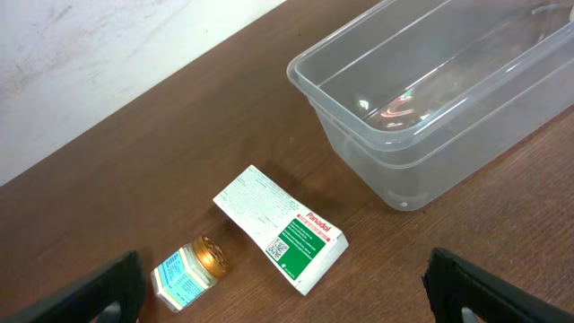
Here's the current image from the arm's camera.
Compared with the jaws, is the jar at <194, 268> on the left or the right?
left
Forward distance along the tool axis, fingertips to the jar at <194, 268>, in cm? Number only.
9.4
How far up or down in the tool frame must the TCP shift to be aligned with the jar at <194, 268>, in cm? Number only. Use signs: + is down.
10.0
